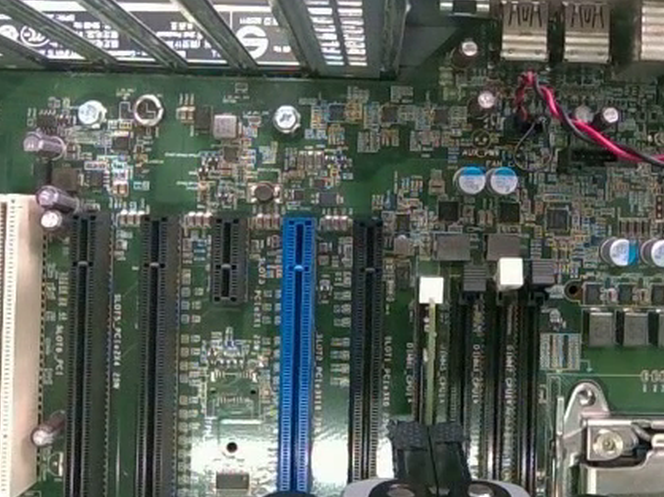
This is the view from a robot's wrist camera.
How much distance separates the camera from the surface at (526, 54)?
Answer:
0.169 m
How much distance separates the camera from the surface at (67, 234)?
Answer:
0.194 m
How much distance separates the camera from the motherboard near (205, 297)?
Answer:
0.194 m
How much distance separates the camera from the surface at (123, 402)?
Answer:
0.197 m
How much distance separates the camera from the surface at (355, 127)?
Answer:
0.189 m
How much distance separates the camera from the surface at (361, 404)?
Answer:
0.190 m
